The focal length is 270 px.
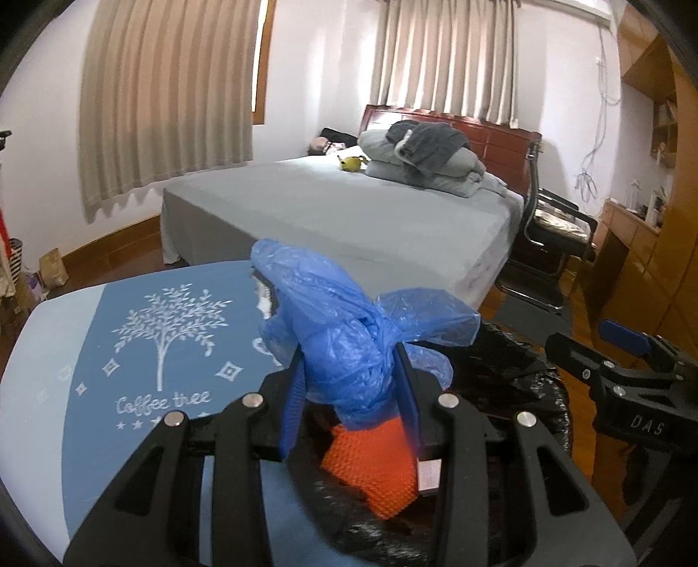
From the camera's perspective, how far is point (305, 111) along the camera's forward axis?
249.2cm

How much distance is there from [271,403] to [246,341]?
27.9 centimetres

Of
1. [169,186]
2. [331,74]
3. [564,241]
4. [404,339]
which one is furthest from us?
[331,74]

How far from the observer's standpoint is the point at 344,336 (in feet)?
0.371

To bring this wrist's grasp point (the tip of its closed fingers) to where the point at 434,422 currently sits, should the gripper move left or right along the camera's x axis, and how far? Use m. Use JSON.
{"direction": "right", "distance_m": 0.025}

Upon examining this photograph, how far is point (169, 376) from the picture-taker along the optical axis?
0.848 feet

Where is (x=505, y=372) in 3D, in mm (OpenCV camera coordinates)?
(224, 124, 329)

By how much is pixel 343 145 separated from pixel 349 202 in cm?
196.6

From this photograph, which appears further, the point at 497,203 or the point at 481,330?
the point at 497,203

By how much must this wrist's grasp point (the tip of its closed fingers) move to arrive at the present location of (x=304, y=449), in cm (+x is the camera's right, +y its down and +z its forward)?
(-4.0, 10.6, 6.8)

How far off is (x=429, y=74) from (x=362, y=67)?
2.804 ft

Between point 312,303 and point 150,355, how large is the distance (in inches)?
12.20

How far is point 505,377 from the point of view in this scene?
0.324m

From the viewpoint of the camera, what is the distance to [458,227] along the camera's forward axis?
894mm

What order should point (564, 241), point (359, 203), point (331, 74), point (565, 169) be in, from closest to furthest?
1. point (359, 203)
2. point (564, 241)
3. point (565, 169)
4. point (331, 74)

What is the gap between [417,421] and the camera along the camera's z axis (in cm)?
7.1

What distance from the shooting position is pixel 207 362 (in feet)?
0.946

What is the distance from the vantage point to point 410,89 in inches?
80.69

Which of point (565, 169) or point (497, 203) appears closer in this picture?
point (497, 203)

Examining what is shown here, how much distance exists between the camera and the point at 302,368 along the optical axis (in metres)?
0.106

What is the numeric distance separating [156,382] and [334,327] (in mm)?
281

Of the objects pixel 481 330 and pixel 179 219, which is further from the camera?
pixel 179 219

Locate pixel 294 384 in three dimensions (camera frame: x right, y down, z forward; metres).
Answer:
(-0.020, 0.034, 0.089)

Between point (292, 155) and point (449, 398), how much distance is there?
303.5 cm

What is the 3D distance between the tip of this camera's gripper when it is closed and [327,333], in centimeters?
2.5

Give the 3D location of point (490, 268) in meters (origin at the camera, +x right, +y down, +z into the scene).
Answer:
(0.584, -0.075, 1.024)

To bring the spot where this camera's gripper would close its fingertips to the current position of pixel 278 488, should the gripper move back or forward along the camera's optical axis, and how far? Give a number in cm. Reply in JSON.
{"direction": "forward", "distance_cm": 5.0}
